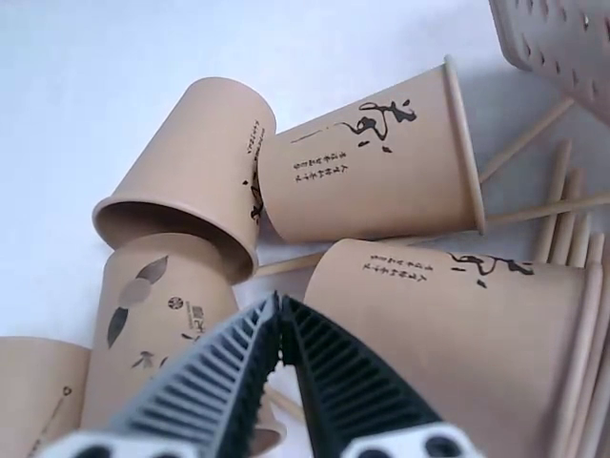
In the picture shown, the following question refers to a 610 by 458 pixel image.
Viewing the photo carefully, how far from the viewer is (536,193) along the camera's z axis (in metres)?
0.198

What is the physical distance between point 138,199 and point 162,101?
13.7 centimetres

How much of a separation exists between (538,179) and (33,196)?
0.273 meters

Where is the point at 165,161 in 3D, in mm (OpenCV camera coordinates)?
(-51, -25, 170)

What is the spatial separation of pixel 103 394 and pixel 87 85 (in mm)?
232

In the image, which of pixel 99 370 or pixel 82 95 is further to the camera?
pixel 82 95

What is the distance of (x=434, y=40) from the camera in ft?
0.807

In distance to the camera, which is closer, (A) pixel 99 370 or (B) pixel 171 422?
(B) pixel 171 422

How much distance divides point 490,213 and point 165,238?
144 mm

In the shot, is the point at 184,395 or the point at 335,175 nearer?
the point at 184,395

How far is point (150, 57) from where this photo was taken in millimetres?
295

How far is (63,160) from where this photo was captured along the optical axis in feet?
0.874

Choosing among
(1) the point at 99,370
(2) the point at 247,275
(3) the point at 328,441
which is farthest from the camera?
(2) the point at 247,275

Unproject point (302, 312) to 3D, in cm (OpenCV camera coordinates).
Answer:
(0.2, 2.4, 12.0)

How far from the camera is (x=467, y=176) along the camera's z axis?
0.468ft

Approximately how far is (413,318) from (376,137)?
65 mm

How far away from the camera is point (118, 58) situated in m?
0.301

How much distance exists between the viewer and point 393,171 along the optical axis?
0.155 metres

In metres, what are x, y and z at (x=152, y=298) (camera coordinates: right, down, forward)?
(-0.050, 0.026, 0.151)

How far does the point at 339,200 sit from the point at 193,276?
6.2cm

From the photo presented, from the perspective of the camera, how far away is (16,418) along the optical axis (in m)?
0.150

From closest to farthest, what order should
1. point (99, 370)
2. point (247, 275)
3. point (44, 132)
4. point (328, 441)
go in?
point (328, 441) → point (99, 370) → point (247, 275) → point (44, 132)

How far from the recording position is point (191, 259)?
168 mm
